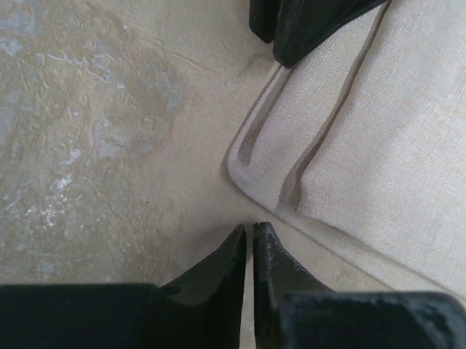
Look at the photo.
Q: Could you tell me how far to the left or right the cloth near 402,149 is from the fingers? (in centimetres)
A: right by 7.9 centimeters
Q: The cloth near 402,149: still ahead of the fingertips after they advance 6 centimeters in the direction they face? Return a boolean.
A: false
